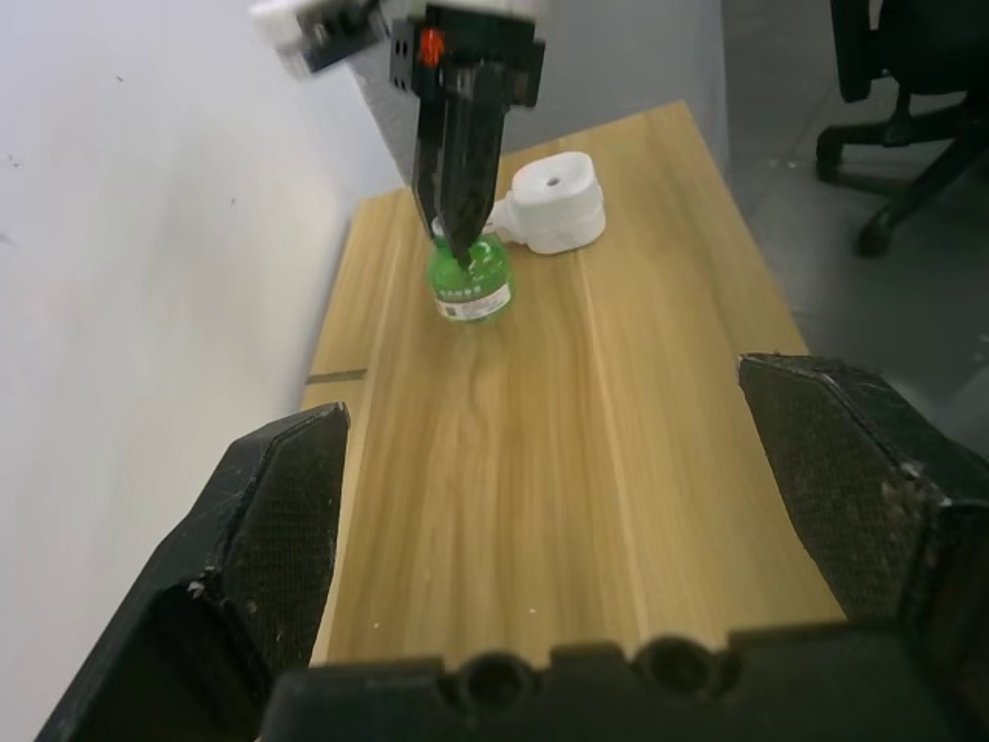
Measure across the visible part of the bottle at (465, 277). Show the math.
Real span ~ 5.0 cm
Edge pixels: (427, 277), (509, 277)
Span in pixels = 509 - 427 = 82 px
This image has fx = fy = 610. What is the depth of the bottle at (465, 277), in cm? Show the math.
Depth = focal length * real span / span in pixels = 610 * 5.0 / 82 = 37.2 cm
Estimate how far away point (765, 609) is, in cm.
23.8
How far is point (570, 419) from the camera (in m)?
0.328
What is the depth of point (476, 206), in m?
0.316
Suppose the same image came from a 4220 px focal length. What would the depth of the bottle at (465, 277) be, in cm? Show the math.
Depth = focal length * real span / span in pixels = 4220 * 5.0 / 82 = 257.3 cm
